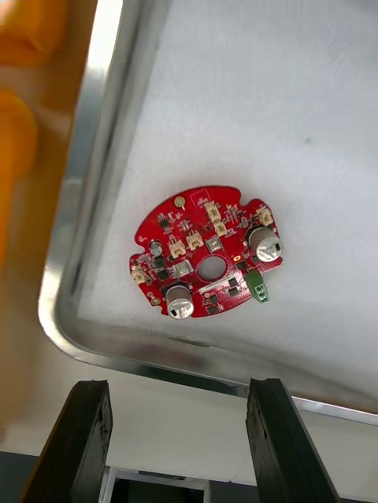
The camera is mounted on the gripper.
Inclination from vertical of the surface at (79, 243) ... 19°
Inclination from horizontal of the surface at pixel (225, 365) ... 77°
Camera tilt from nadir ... 23°
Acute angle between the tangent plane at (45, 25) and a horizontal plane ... 7°
